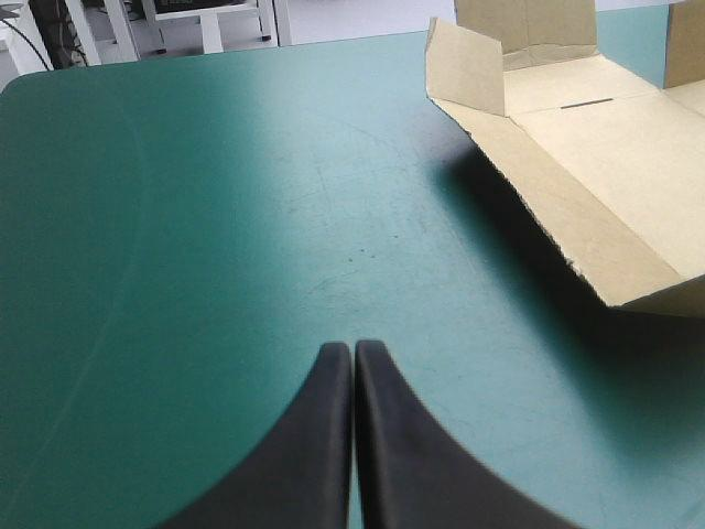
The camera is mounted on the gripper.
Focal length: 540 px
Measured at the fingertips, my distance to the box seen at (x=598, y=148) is 43 cm.
